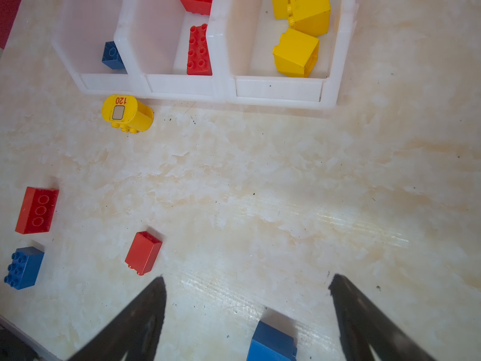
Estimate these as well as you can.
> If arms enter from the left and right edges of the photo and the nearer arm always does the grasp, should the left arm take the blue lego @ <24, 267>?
yes
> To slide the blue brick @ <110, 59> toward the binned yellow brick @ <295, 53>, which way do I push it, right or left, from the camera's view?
right
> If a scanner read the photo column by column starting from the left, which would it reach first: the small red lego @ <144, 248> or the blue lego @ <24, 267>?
the blue lego
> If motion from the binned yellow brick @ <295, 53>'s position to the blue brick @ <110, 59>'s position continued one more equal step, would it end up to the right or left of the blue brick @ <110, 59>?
left
